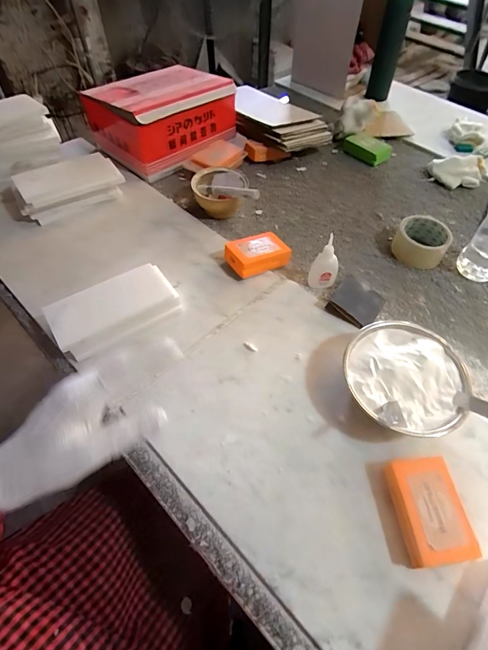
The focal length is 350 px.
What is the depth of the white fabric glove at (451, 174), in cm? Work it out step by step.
Endpoints: (427, 171), (484, 167)
Physical size ~ 12.5 cm
Size in pixels = sqrt((484 - 427)**2 + (171 - 167)**2) = 57 px
Depth = focal length * physical size / size in pixels = 350 * 12.5 / 57 = 76.8 cm
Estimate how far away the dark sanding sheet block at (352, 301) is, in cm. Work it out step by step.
Endpoints: (334, 288), (376, 318)
Physical size ~ 7.7 cm
Size in pixels = sqrt((376 - 334)**2 + (318 - 288)**2) = 52 px
Depth = focal length * physical size / size in pixels = 350 * 7.7 / 52 = 51.8 cm
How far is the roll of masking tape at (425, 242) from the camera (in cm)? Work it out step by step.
Endpoints: (396, 230), (445, 254)
Physical size ~ 9.7 cm
Size in pixels = sqrt((445 - 396)**2 + (254 - 230)**2) = 55 px
Depth = focal length * physical size / size in pixels = 350 * 9.7 / 55 = 61.7 cm
